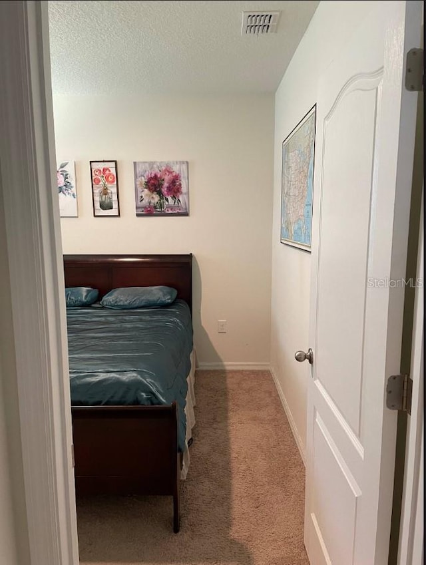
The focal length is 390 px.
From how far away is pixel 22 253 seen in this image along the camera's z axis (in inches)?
30.5

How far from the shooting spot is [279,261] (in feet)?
10.7

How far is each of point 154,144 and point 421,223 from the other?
3078 mm

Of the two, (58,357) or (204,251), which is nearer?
(58,357)

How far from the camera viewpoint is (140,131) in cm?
346

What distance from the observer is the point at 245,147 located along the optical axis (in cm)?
349

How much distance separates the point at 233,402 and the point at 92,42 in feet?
8.46

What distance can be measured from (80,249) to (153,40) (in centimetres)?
293

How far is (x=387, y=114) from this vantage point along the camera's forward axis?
2.69 ft

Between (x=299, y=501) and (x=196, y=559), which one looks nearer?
(x=196, y=559)

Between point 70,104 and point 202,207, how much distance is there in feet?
4.77

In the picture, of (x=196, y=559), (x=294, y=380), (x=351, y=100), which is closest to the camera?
(x=351, y=100)

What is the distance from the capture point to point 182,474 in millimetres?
2012

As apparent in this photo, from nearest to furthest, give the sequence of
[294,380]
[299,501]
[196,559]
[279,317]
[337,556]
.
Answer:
[337,556] → [196,559] → [299,501] → [294,380] → [279,317]

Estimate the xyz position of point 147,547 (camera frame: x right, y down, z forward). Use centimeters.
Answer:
(-29, 117, 171)

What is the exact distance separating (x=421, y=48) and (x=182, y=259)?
2.88 metres

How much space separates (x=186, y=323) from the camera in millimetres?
3074

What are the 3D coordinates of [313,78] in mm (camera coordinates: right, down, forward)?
(521, -1055, 2002)

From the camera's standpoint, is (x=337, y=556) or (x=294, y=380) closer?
(x=337, y=556)

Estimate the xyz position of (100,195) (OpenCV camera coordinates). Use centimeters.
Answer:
(-103, -80, 357)

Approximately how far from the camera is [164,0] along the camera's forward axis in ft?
2.12

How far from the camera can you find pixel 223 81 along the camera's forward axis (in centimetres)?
244

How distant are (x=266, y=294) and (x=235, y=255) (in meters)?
0.47
